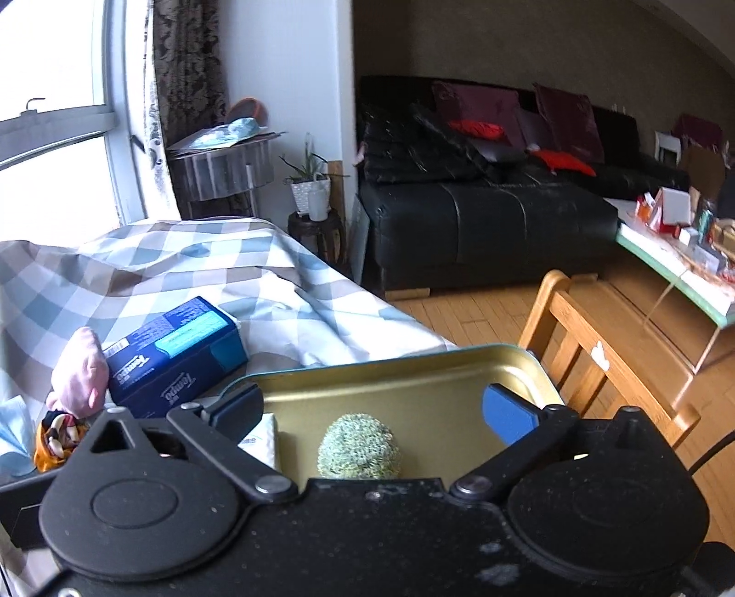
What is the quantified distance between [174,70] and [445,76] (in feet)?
6.418

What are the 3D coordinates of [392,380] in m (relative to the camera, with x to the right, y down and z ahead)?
(0.017, 0.075, 0.328)

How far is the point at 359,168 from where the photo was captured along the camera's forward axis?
1246mm

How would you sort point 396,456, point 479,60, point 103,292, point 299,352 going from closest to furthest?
point 396,456 → point 299,352 → point 103,292 → point 479,60

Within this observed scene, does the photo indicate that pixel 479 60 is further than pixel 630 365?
Yes

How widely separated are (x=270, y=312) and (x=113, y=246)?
1.666ft

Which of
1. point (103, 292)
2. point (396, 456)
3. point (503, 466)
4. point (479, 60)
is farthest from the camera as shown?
point (479, 60)

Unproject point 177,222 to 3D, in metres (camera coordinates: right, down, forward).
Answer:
(-0.491, -0.202, 0.726)

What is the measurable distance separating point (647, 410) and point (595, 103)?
3.211 metres

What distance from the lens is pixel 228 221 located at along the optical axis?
2.527 feet

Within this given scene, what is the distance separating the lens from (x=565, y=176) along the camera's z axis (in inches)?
64.61

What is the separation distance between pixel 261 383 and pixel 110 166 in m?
1.441

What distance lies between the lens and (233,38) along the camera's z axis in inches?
35.25

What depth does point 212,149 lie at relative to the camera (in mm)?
811

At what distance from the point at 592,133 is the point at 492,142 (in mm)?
1422

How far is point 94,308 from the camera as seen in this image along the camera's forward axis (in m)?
0.447

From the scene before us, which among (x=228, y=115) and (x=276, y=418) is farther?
(x=228, y=115)

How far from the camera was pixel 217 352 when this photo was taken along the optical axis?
0.328 metres

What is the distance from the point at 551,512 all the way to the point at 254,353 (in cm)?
37.7

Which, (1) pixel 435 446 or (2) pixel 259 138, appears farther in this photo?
(2) pixel 259 138

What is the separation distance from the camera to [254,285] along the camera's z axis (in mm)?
508

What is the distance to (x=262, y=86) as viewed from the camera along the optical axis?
1023 mm

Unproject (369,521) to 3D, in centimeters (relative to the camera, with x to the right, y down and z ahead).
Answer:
(-0.1, 3.6, 4.8)
